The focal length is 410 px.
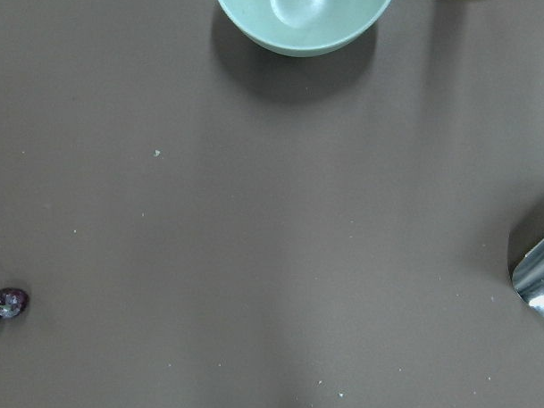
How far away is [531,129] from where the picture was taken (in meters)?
0.326

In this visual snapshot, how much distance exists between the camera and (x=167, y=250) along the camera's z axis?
13.47 inches

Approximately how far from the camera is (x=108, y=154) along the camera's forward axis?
34.7cm

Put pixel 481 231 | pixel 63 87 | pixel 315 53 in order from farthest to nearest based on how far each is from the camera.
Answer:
1. pixel 63 87
2. pixel 481 231
3. pixel 315 53

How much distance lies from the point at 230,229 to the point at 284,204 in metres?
0.048

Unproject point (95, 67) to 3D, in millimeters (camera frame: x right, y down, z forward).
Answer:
(-149, -115, 349)

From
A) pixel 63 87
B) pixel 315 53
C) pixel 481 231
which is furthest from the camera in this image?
pixel 63 87

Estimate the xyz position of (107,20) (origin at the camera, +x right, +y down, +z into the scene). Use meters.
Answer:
(-0.139, -0.155, 0.349)

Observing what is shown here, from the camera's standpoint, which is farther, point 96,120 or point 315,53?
point 96,120

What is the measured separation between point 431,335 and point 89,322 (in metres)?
0.279

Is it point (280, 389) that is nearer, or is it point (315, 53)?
point (315, 53)

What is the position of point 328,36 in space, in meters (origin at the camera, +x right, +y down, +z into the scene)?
(0.044, -0.131, 0.320)

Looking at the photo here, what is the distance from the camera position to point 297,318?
335 millimetres

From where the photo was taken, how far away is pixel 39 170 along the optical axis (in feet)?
1.148

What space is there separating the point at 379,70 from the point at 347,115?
0.044 metres

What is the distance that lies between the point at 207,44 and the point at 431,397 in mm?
340

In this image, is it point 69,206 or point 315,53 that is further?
point 69,206

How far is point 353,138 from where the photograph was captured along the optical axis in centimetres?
33.5

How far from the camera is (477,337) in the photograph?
1.070ft

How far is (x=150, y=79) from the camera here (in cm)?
34.6

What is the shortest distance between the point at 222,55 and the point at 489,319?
30.3cm

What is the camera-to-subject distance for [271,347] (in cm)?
33.6

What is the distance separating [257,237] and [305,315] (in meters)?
0.074
